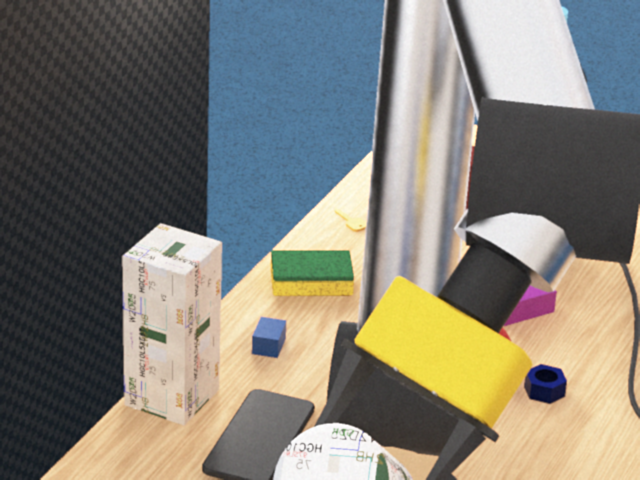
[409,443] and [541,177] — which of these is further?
[409,443]

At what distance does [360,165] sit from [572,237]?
1.059m

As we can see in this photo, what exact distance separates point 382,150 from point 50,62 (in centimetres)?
75.3

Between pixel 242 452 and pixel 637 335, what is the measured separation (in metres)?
0.478

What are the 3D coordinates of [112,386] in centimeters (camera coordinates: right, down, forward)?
(-28.3, 20.0, 269.9)

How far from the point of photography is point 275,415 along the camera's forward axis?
197.9 cm

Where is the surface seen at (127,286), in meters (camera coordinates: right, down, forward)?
(-0.187, 0.045, 1.920)

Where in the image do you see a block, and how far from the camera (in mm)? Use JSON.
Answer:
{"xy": [269, 337], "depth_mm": 2070}

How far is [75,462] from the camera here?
6.279 feet

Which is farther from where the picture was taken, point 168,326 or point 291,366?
point 291,366

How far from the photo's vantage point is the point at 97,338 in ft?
8.595

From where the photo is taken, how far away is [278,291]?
2177 mm

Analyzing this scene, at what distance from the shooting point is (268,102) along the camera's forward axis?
161.65 inches

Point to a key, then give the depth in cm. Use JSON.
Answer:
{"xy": [352, 222], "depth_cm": 231.8}

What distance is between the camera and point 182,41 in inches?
103.05

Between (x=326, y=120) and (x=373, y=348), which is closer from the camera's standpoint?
(x=373, y=348)

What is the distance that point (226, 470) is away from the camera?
6.231 feet

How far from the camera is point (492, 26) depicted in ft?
4.805

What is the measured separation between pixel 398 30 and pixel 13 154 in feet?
2.581
